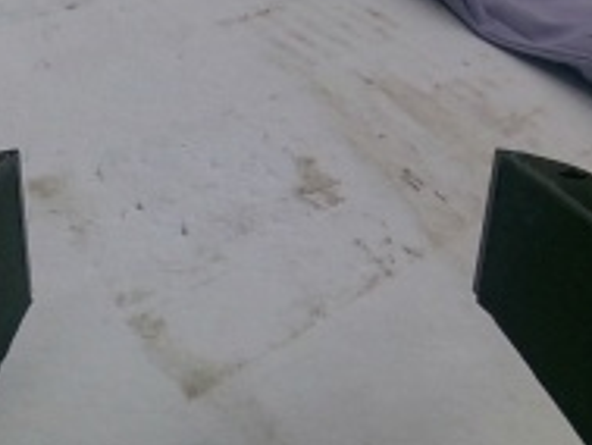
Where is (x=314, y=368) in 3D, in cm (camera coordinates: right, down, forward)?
(0.3, 3.2, 15.4)

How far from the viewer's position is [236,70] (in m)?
0.234

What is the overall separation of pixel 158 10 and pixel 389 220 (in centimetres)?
12.6

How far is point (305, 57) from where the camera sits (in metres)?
0.249

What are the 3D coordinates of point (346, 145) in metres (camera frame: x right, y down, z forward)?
(0.015, -0.024, 0.216)

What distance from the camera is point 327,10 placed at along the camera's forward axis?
0.921 feet

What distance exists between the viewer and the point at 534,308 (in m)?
0.101

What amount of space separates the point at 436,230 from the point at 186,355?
0.275 ft

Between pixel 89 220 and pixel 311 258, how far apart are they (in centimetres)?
5.8

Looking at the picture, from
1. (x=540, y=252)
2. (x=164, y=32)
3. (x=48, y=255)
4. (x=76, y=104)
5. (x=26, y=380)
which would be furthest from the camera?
(x=164, y=32)

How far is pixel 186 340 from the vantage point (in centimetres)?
15.1

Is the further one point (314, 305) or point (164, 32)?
point (164, 32)

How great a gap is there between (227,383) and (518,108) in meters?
0.162

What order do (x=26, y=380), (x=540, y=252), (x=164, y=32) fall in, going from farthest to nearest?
1. (x=164, y=32)
2. (x=26, y=380)
3. (x=540, y=252)

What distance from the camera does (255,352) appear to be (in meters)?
0.153

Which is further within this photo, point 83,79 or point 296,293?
point 83,79

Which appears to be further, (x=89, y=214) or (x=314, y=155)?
(x=314, y=155)

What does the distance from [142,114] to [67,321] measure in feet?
0.263

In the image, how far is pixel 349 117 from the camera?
0.746 feet

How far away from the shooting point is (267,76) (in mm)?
235

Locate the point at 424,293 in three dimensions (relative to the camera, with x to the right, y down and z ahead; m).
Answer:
(0.031, 0.017, 0.178)

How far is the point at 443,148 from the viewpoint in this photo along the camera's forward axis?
0.742 ft
